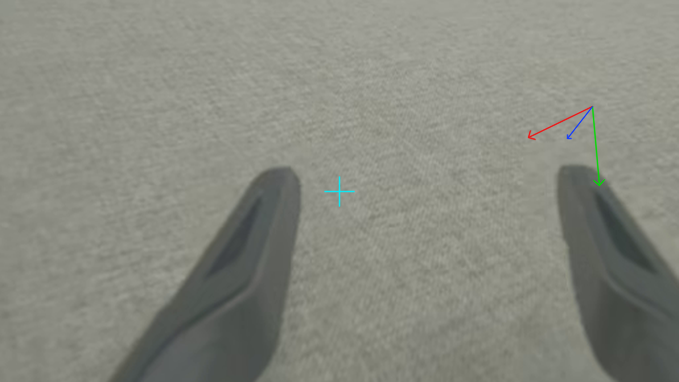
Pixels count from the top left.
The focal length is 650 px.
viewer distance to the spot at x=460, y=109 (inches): 7.8
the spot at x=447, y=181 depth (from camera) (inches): 6.6
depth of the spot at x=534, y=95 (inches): 8.3
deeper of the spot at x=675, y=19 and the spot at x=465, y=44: spot at x=675, y=19
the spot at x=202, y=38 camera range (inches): 8.6
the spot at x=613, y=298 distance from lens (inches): 3.2
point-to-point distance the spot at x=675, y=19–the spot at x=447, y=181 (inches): 7.6
